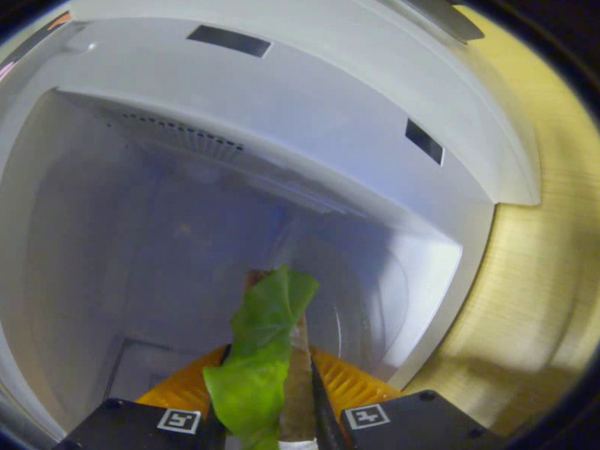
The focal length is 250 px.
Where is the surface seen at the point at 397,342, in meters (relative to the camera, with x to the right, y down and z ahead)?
(0.062, 0.077, 0.122)

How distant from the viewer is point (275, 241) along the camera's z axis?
32.4 centimetres

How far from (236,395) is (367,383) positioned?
0.06 m

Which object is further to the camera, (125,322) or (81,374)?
(125,322)

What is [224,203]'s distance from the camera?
0.32 meters

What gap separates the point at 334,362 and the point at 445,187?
0.362ft

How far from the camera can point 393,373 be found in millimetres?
113

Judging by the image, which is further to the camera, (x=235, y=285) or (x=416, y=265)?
(x=235, y=285)

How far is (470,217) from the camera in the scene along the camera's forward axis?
10.3 centimetres

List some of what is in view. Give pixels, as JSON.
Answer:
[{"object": "sandwich", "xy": [271, 354]}]

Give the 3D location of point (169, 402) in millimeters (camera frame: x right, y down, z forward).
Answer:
(-47, 76, 58)

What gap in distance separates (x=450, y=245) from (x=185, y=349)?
36.0 centimetres

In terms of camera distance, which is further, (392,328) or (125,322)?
(125,322)

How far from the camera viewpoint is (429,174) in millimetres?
82

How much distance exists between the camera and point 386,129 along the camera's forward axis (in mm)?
71

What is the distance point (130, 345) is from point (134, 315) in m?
0.05

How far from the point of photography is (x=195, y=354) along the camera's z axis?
285 millimetres

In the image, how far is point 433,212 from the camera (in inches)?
3.48
